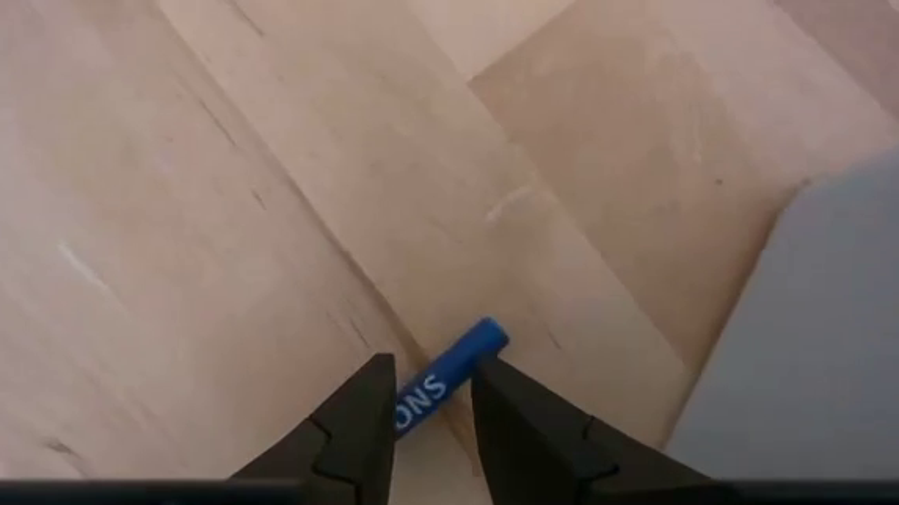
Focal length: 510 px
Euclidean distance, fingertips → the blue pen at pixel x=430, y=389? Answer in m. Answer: 0.005m.
